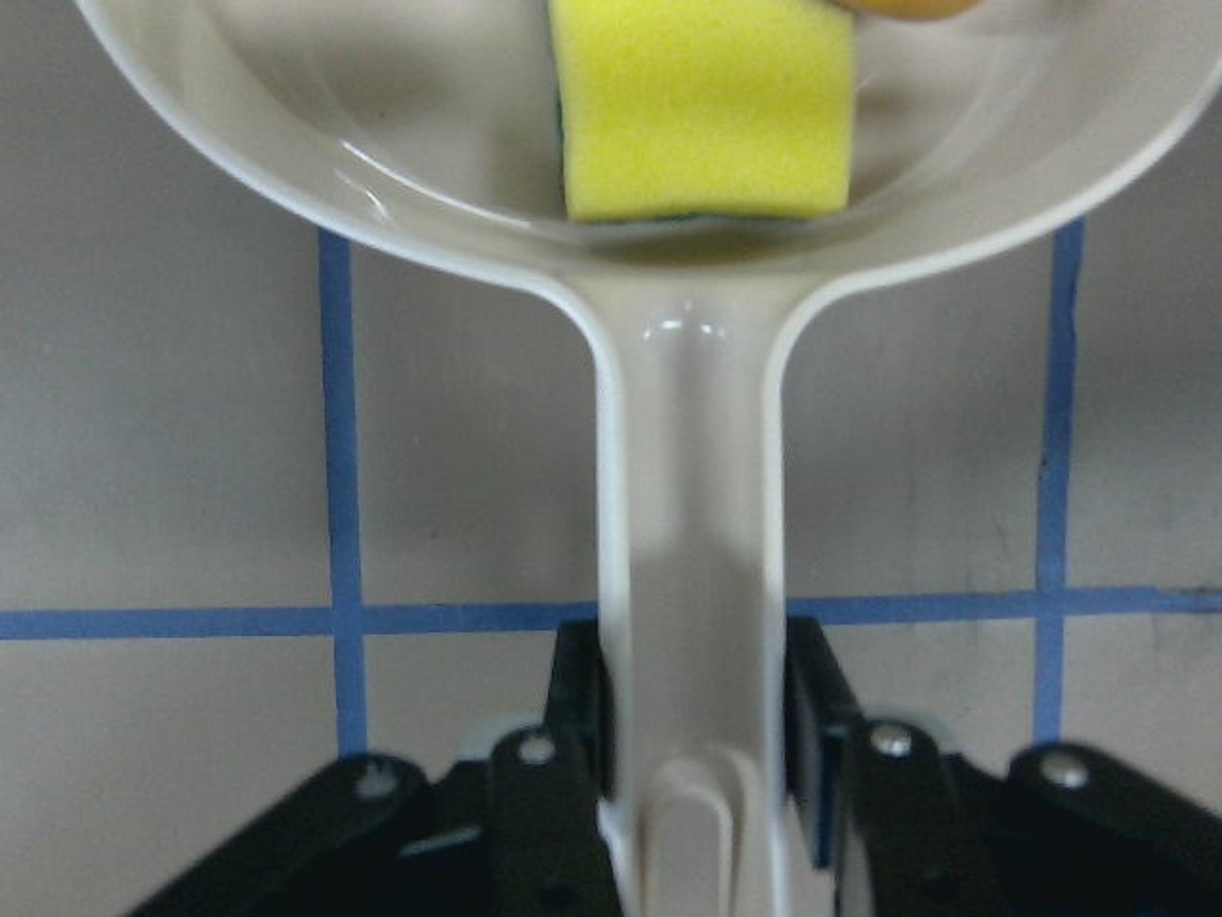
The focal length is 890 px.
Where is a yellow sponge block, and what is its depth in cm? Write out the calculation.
Location: (701, 106)
Edges: (562, 109), (852, 109)
Span in the image = 852 - 562 = 290 px
True span: about 5.9 cm
Distance from the camera = focal length * true span / span in the image = 890 * 5.9 / 290 = 18.1 cm
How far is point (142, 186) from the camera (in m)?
0.28
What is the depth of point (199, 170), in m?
0.28
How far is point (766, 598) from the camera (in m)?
0.15
